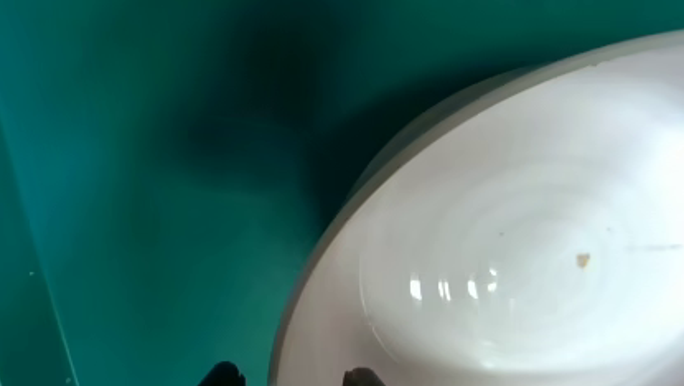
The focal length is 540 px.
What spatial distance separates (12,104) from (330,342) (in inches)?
3.61

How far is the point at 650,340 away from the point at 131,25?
0.471ft

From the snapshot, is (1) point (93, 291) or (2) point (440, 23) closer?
(2) point (440, 23)

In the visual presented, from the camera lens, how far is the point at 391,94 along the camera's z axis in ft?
0.390

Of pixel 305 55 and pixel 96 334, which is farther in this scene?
pixel 96 334

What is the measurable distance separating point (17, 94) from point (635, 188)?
0.140 meters

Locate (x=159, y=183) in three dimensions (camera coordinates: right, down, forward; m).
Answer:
(-0.044, -0.002, 0.125)

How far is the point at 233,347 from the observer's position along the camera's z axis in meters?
0.142

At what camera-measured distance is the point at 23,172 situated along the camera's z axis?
0.122 m

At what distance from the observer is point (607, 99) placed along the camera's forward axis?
11.3 centimetres

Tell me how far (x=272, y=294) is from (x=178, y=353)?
0.108 ft

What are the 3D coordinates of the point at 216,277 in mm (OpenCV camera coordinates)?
(-32, 22, 135)

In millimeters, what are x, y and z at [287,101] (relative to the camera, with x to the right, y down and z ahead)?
(-12, -20, 118)

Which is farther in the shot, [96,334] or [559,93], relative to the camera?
[96,334]

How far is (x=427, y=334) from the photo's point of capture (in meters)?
0.137

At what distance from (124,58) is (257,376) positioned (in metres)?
0.090

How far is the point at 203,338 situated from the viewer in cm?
14.1

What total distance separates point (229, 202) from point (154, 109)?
2.8cm

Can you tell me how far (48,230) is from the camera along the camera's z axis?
0.420 ft

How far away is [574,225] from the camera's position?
0.126 m

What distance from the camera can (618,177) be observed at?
12.1cm
